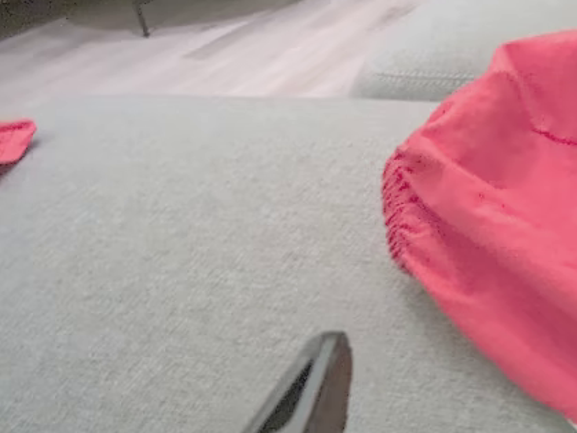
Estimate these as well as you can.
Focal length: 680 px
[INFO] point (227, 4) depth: 245.7 centimetres
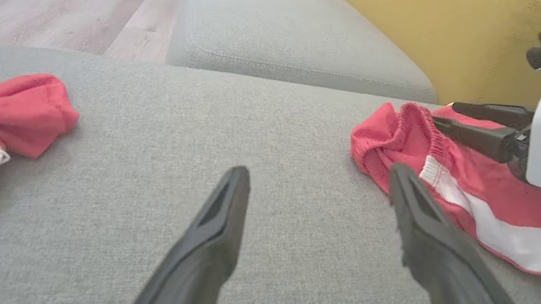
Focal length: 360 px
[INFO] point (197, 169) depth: 29.5 centimetres
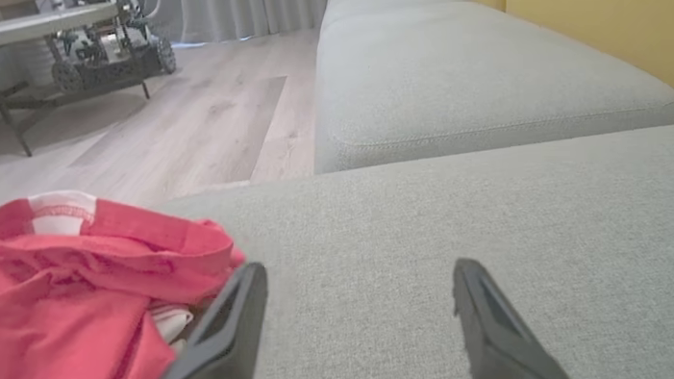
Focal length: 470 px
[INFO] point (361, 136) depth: 68.6 centimetres
